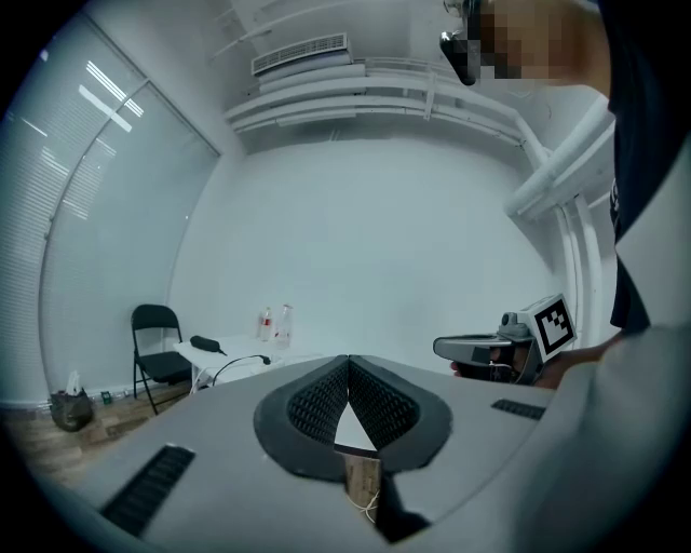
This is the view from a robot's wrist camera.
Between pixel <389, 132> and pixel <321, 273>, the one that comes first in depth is pixel <321, 273>.
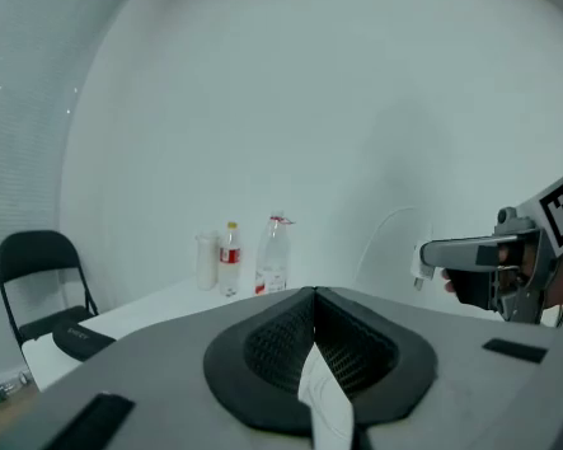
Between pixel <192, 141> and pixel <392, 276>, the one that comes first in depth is pixel <392, 276>.
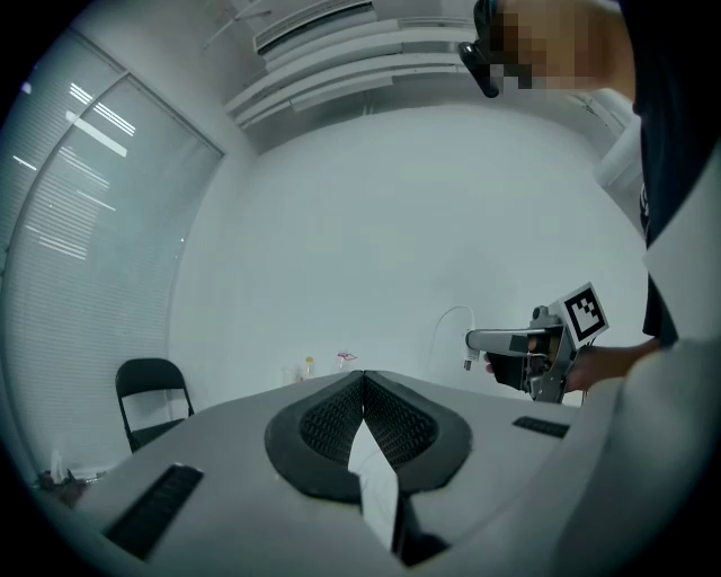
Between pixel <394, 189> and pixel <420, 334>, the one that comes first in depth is pixel <420, 334>.
